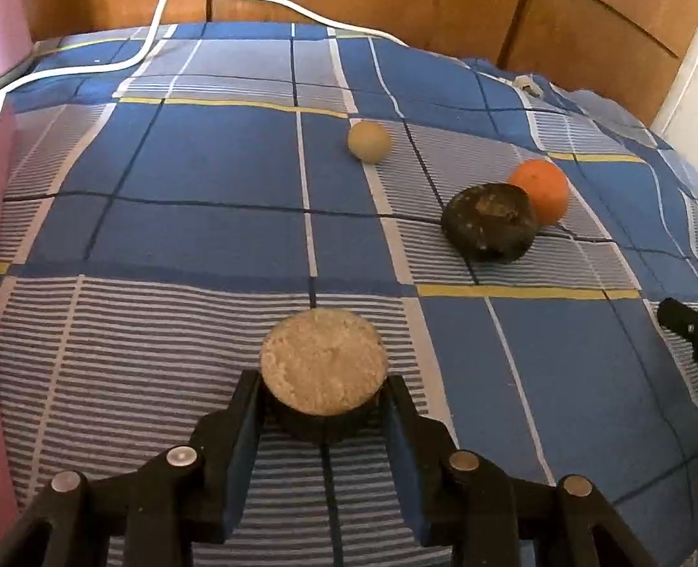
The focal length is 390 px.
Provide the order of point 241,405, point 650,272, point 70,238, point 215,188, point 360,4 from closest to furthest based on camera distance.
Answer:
point 241,405 < point 70,238 < point 215,188 < point 650,272 < point 360,4

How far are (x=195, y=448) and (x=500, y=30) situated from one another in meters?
0.56

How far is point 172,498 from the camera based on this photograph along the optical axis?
0.06 metres

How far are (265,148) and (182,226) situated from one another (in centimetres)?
7.7

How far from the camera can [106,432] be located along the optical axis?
0.317 ft

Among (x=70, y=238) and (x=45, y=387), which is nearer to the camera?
(x=45, y=387)

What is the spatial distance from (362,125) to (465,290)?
0.11m

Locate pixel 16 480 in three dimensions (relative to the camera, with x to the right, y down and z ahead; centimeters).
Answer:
(-9.9, 6.1, 7.5)

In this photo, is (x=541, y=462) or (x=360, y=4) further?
(x=360, y=4)

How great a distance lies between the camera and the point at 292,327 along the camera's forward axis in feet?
0.36

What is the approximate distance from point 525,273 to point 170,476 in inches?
7.16

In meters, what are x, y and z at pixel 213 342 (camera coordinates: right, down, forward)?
(-0.046, 0.020, 0.128)

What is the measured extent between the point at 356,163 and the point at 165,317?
0.14 meters

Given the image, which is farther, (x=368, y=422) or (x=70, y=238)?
(x=70, y=238)

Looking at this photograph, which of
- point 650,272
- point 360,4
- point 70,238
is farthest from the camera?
point 360,4

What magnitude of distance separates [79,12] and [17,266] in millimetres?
411

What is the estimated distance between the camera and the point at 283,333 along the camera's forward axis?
0.358ft

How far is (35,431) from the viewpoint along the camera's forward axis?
8.8cm

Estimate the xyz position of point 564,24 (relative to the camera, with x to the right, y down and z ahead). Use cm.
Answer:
(31.5, -36.2, 40.2)

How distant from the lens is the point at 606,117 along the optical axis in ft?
1.48

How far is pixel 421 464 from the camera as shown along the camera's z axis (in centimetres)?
7.6

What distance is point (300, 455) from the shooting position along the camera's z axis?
0.11 meters

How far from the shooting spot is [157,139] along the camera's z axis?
0.643 feet
